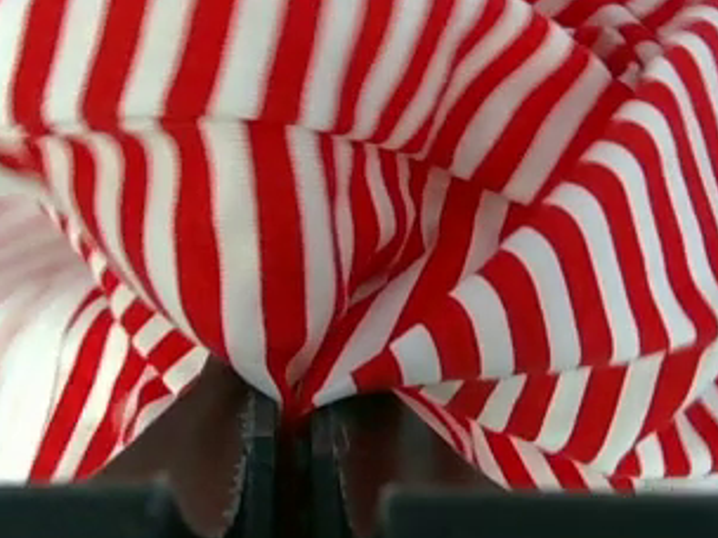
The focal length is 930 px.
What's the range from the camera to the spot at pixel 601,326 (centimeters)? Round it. 13 cm
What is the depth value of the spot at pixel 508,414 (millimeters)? 127 mm
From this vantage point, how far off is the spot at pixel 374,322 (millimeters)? 122 mm
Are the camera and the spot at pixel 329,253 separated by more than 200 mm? no
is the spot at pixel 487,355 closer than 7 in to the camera yes
